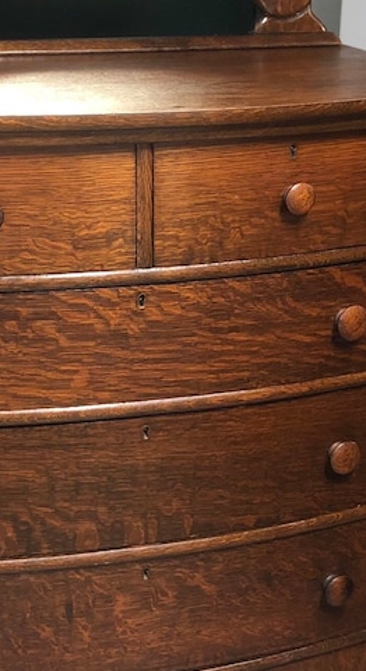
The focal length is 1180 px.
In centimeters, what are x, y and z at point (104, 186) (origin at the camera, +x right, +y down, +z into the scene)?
(-9, -18, 138)

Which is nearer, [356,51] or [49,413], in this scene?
[49,413]

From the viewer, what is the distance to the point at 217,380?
1518 mm

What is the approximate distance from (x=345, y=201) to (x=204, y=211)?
0.20m

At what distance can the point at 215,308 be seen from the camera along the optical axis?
4.85ft

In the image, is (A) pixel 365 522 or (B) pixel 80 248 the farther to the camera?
(A) pixel 365 522

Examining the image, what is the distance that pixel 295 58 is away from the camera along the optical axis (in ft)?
5.97

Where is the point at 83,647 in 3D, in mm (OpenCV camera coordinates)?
(-133, 415, 1581)

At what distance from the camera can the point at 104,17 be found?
2532 mm

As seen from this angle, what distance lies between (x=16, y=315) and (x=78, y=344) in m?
0.09

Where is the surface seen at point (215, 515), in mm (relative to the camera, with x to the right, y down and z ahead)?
(43, 238, 1583)

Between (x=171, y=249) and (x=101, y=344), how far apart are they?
0.47ft

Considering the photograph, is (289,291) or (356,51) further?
(356,51)

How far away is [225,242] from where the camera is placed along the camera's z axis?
1458mm

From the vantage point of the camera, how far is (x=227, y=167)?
143cm

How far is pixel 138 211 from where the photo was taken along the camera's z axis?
4.61 feet

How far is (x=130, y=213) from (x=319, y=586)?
2.08 feet

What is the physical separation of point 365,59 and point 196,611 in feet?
2.79

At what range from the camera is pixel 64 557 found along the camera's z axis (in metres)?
1.53

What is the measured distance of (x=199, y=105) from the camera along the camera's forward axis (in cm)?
137

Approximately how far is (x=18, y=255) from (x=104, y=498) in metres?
0.34
